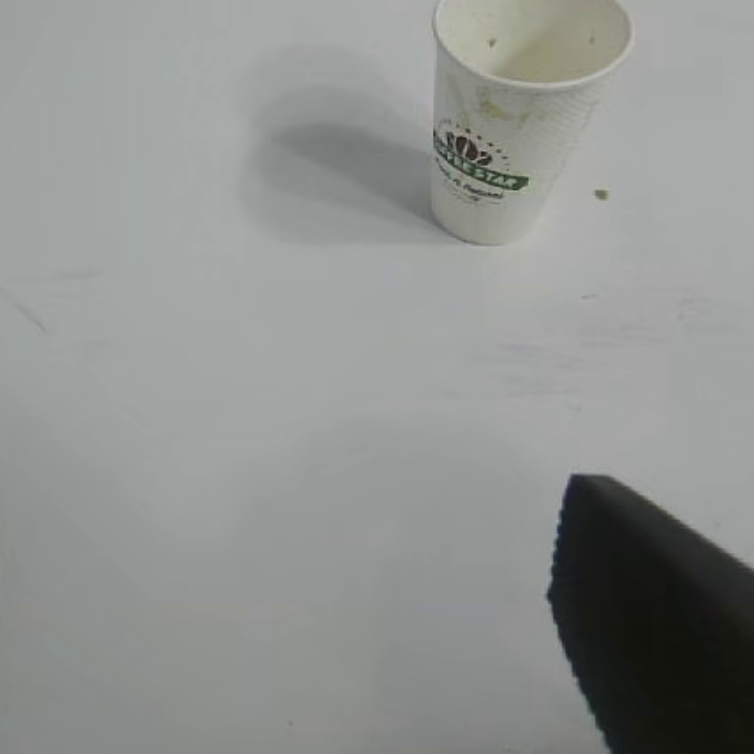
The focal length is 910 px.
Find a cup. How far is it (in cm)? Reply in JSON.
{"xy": [531, 41], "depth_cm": 43.7}
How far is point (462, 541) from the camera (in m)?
0.390
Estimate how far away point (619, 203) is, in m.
0.502
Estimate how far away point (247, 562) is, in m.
0.387
